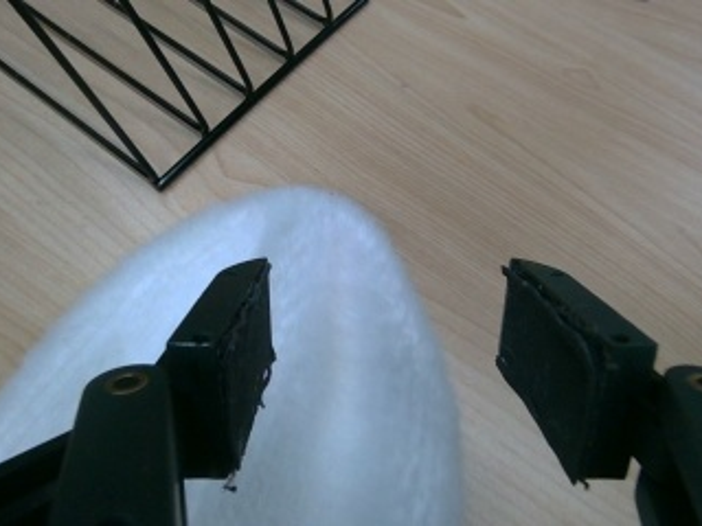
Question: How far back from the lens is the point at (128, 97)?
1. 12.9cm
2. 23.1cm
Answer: 2.

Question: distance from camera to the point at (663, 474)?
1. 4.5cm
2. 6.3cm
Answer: 2.

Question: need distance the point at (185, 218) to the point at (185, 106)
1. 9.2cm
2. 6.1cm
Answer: 2.

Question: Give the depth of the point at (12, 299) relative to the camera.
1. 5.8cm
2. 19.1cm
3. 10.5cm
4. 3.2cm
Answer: 2.

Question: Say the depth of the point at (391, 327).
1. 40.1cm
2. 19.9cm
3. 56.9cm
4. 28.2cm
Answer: 2.

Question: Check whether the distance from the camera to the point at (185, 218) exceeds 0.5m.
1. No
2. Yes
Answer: 1.

